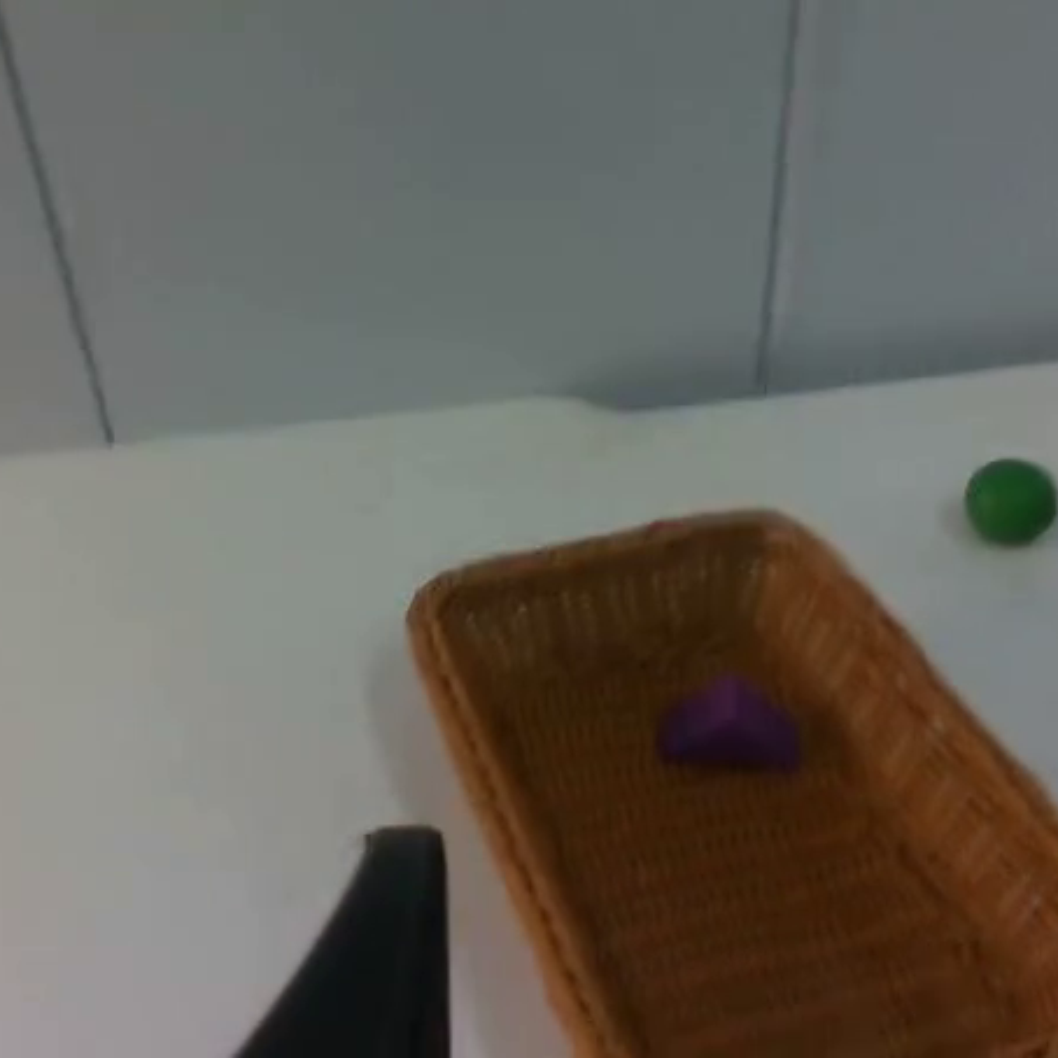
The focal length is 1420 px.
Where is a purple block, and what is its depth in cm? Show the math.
Position in the image: (728, 725)
Edge pixels: (663, 717), (796, 725)
Span in the image = sqrt((796 - 663)^2 + (725 - 717)^2) = 133 px
True span: about 5.7 cm
Depth = focal length * true span / span in the image = 1420 * 5.7 / 133 = 60.9 cm
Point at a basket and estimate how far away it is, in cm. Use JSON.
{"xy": [893, 900], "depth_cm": 56.2}
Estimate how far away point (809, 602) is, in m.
0.65
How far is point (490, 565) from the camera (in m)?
0.66
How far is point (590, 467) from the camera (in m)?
0.83
